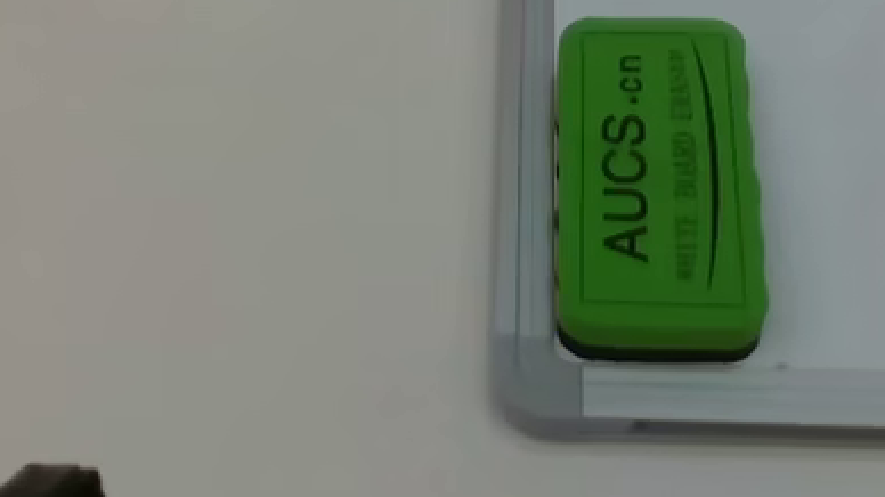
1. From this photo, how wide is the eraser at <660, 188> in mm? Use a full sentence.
The span of the eraser at <660, 188> from edge to edge is 57 mm.
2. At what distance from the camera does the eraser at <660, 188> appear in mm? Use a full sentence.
From where the picture was taken, the eraser at <660, 188> is about 397 mm away.
